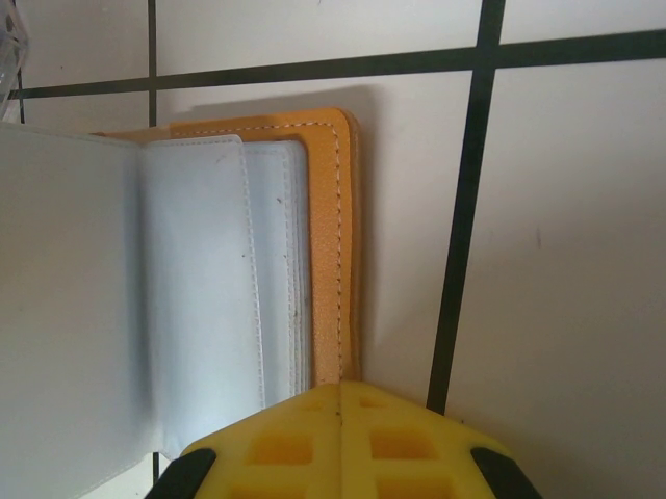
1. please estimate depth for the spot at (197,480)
about 5.6 cm
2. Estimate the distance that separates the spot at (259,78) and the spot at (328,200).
about 4.0 cm
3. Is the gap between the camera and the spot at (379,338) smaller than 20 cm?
yes
